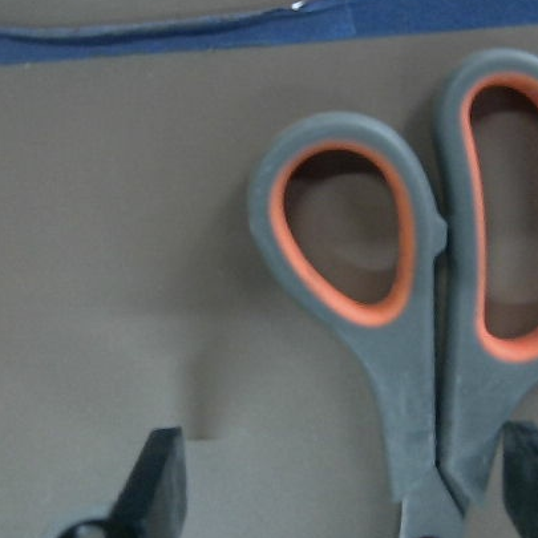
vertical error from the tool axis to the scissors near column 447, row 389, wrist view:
up 1.9 cm
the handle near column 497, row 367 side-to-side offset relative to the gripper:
right 3.7 cm
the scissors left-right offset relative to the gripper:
right 2.5 cm
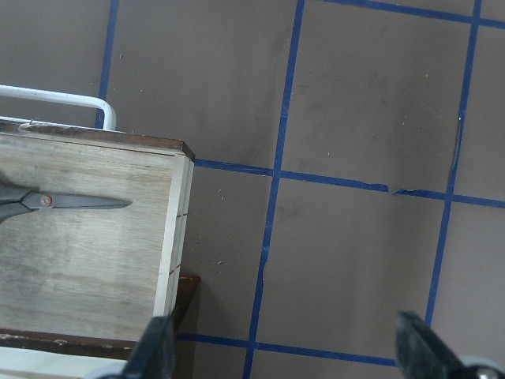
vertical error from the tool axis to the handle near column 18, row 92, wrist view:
up 13.1 cm
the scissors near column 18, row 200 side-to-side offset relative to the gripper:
left 25.0 cm
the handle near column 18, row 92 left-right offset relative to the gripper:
left 23.8 cm
